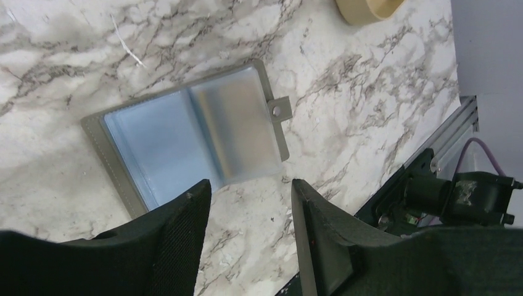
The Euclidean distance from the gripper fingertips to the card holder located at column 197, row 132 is four inches.
